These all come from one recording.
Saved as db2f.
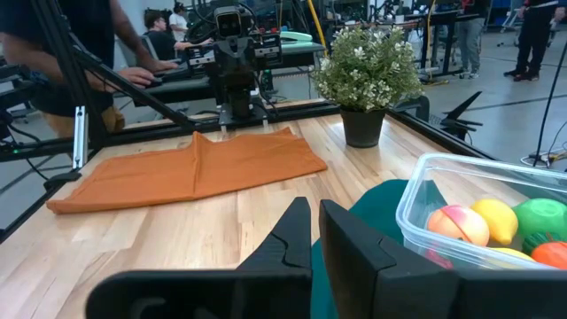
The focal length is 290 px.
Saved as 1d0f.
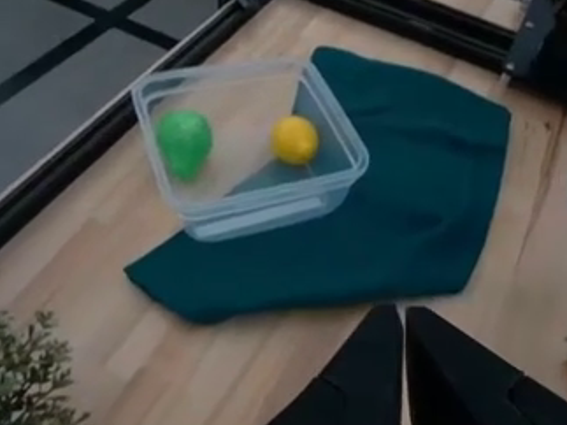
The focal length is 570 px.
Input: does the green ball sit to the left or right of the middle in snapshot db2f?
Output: right
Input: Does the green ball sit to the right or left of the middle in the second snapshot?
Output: left
